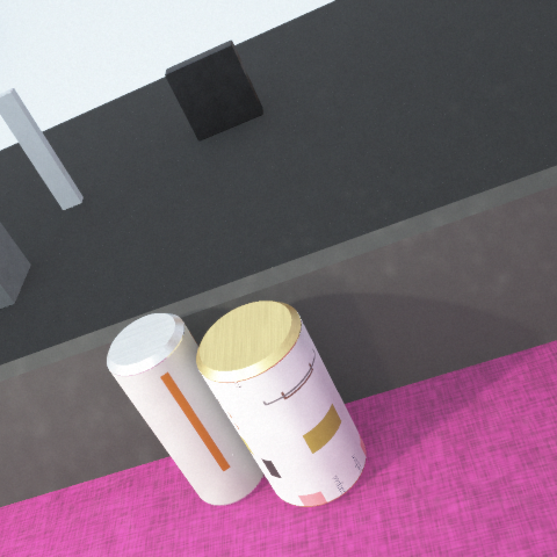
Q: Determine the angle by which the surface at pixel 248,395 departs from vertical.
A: 0 deg.
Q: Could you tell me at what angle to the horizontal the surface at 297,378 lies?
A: 90 deg.
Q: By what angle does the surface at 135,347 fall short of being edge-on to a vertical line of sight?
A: 90 deg.
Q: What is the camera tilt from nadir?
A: 58 deg.
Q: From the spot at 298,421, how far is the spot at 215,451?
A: 7.1 cm.
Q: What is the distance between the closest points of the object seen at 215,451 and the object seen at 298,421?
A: 0.4 cm.
